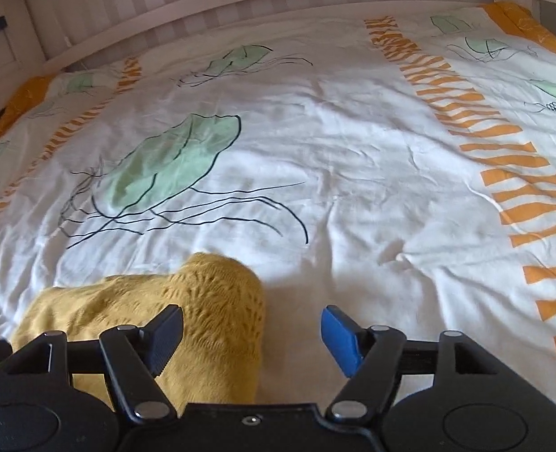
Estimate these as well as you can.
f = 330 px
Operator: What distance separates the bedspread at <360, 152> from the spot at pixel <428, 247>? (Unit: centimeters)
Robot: about 15.0 cm
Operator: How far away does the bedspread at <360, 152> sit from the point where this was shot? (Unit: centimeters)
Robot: about 34.2 cm
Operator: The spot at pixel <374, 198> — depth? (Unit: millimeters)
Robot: about 280 mm
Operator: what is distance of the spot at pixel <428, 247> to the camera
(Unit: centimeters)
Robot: about 22.6 cm
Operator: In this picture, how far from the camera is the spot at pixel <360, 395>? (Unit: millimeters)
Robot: about 61 mm
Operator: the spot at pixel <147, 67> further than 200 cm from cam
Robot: nope
